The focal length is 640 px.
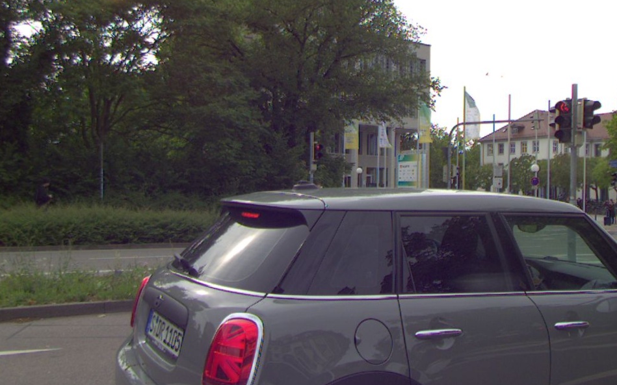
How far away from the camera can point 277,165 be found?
29.5 metres

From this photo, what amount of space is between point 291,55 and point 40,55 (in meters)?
15.7

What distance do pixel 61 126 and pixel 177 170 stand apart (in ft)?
20.7

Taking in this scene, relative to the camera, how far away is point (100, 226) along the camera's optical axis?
17.5m

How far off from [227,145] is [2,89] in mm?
8418

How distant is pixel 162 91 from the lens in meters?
27.8

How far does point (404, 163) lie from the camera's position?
59.1 metres

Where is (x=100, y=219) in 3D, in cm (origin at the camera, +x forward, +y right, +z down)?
(1758, -565, 72)

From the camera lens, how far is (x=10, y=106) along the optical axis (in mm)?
25014

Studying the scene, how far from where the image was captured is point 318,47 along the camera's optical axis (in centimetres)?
3831

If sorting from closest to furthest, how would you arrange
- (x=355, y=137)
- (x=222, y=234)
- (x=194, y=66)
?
1. (x=222, y=234)
2. (x=194, y=66)
3. (x=355, y=137)

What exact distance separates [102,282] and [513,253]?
6170 millimetres

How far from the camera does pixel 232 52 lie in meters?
37.0

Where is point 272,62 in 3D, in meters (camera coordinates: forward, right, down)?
(33.24, -1.85, -6.52)

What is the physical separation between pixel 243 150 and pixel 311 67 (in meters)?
13.6

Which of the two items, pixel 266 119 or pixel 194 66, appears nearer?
pixel 194 66

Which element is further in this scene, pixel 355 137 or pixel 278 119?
pixel 355 137

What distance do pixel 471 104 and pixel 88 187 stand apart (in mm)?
34579

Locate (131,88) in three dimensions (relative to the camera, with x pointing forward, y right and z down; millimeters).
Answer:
(22967, -6346, -3580)

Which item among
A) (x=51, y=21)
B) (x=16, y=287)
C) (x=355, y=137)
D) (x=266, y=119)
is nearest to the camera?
(x=16, y=287)

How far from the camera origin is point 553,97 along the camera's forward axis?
12337 mm

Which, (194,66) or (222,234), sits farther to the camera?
(194,66)

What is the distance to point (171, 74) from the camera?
1278 inches
